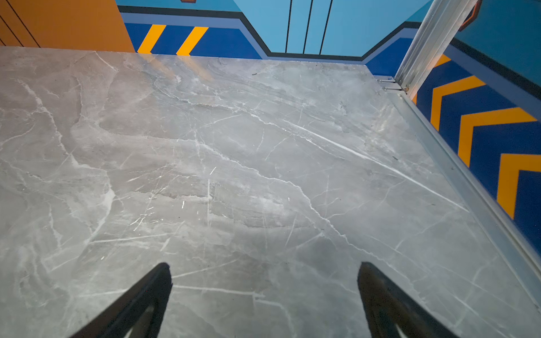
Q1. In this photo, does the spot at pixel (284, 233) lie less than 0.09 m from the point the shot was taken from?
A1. nope

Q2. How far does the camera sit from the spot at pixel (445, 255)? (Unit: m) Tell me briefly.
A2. It's 0.181 m away.

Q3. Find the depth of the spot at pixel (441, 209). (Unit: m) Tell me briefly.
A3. The depth is 0.211 m.

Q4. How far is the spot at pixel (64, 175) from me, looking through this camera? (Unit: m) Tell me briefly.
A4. Roughly 0.201 m.

